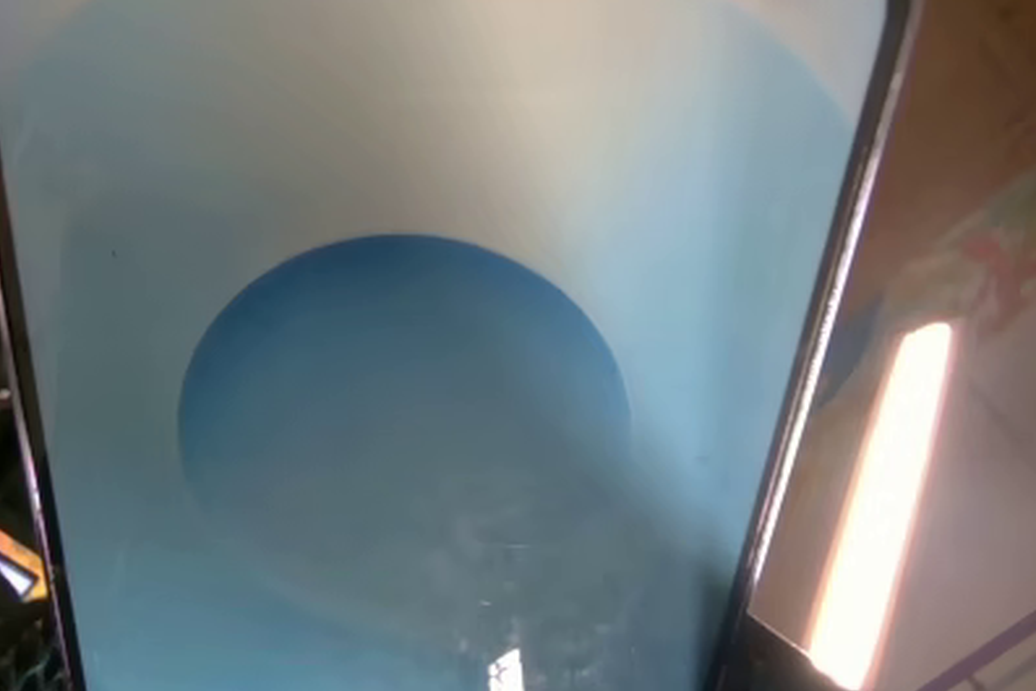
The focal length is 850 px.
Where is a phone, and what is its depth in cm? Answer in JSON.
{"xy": [426, 129], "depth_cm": 6.8}
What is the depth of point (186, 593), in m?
0.088
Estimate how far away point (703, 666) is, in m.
0.089
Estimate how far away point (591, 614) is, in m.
0.087
